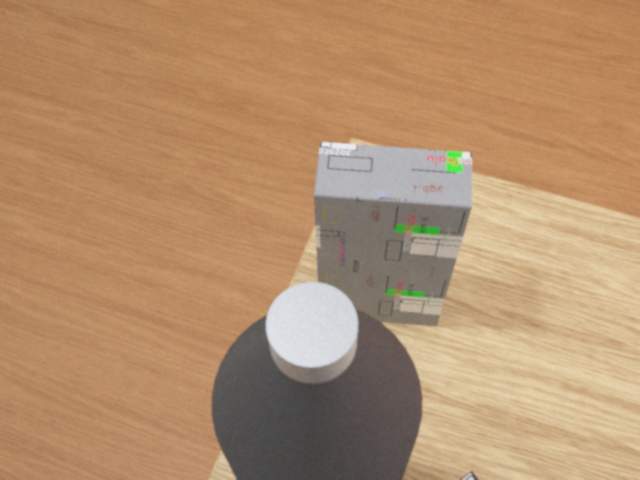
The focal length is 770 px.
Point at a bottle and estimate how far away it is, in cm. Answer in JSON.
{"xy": [317, 393], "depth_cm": 26.6}
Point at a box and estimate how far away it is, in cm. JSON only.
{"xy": [391, 226], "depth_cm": 46.4}
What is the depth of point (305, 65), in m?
1.89
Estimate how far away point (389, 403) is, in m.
0.29
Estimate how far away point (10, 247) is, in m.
1.66
